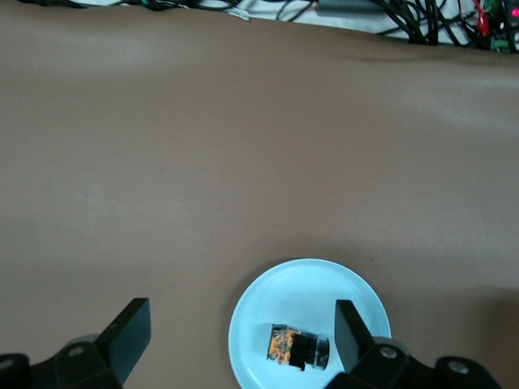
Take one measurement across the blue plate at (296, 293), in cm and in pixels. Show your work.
True span ~ 18.1 cm
Edges: (235, 374), (361, 278)
Apparent span = sqrt((361 - 235)**2 + (374 - 278)**2) = 158 px
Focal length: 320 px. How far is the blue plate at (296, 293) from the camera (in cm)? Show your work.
Depth = focal length * true span / apparent span = 320 * 18.1 / 158 = 36.7 cm
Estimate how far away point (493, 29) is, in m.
0.422
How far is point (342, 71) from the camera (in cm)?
41.2
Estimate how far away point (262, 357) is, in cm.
36.9
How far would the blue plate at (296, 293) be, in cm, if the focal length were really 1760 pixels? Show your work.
Depth = focal length * true span / apparent span = 1760 * 18.1 / 158 = 201.6 cm
